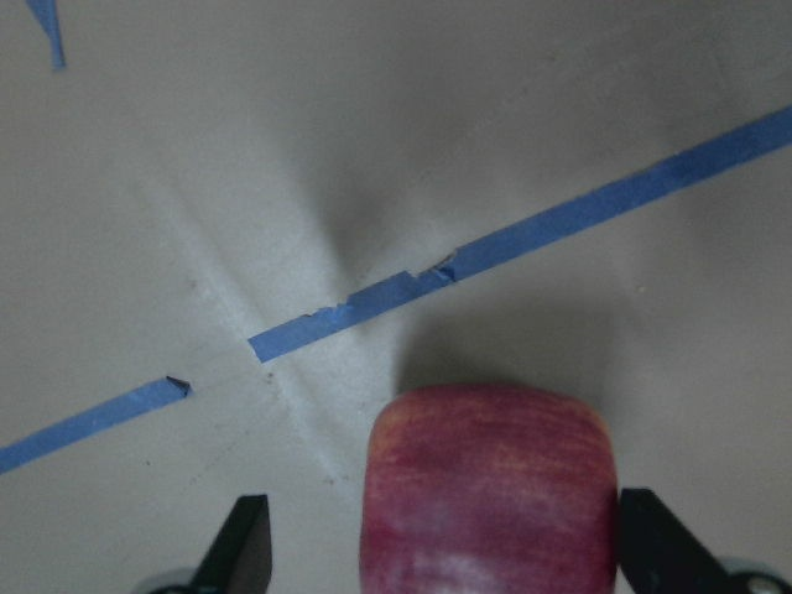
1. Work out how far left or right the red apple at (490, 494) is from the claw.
Just about 1.1 cm right.
